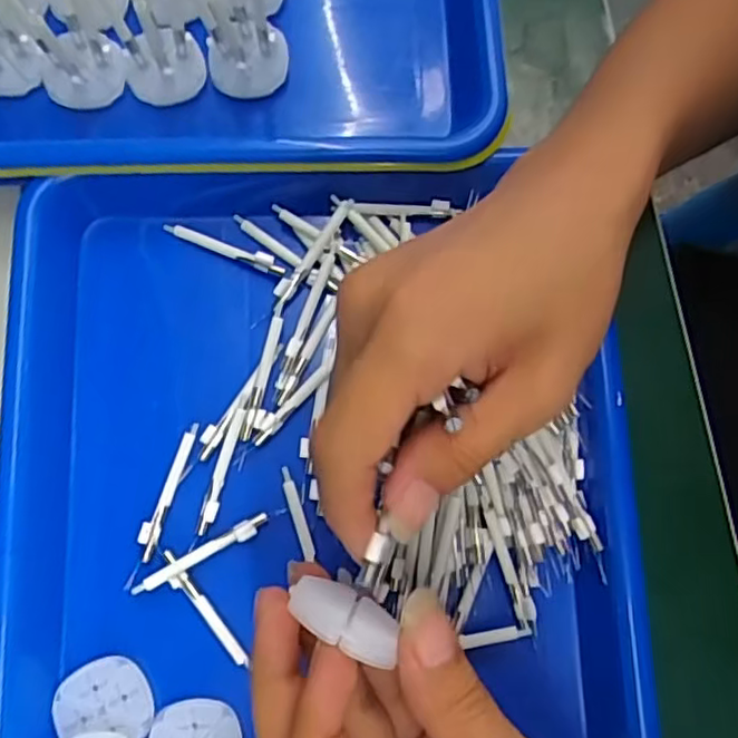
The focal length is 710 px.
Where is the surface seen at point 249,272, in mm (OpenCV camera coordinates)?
(-54, -43, 318)

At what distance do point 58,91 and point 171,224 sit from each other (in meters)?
0.079

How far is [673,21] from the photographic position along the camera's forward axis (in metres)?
0.296

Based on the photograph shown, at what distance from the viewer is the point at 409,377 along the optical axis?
0.612 ft

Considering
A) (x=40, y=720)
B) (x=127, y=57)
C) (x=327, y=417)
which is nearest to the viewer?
(x=327, y=417)

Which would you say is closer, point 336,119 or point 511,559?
point 511,559

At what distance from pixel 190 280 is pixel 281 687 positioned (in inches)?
7.27

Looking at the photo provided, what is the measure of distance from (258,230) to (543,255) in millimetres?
160

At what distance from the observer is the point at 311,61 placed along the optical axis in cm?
34.6

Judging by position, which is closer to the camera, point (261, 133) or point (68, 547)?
point (68, 547)

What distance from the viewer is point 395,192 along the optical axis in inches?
12.58

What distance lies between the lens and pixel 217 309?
12.61 inches

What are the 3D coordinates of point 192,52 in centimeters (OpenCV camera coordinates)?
(-8.0, -14.3, 32.2)

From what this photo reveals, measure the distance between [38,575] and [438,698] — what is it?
0.593 ft

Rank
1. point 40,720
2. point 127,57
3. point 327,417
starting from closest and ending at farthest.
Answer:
point 327,417, point 40,720, point 127,57

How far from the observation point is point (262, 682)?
20.7cm

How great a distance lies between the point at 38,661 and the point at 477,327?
0.225 meters

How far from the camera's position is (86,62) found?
32.2 cm

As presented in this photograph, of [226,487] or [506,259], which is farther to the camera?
[226,487]

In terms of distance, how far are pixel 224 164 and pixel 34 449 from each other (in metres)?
0.144

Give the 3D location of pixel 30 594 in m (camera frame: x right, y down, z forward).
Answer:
(-0.136, 0.091, 0.286)

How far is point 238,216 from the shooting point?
1.064 ft

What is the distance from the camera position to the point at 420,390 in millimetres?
189
